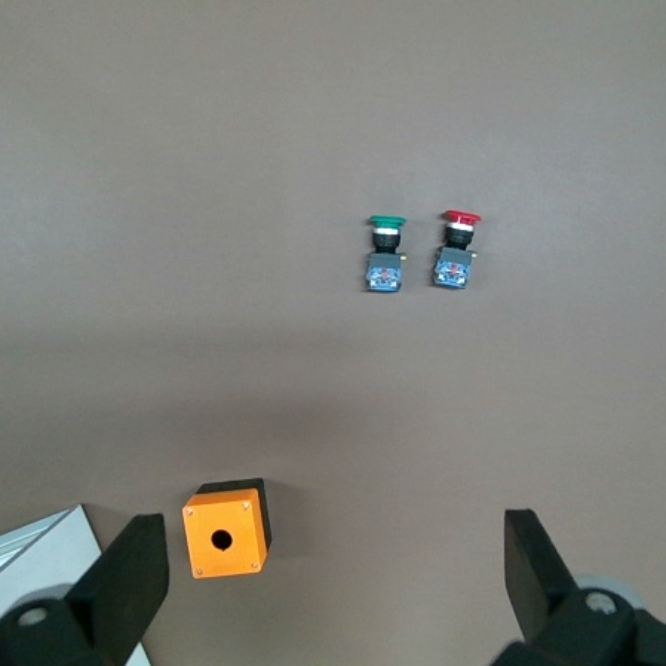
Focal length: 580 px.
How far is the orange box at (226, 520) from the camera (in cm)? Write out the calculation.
Physical size ≈ 9.7 cm
Edges: (221, 482), (233, 575)
Size in pixels = sqrt((233 - 221)^2 + (575 - 482)^2) = 94 px
Depth = focal length * physical size / size in pixels = 580 * 9.7 / 94 = 59.9 cm
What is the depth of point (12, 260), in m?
0.629
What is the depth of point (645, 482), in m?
0.637
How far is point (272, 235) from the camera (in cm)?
61.9
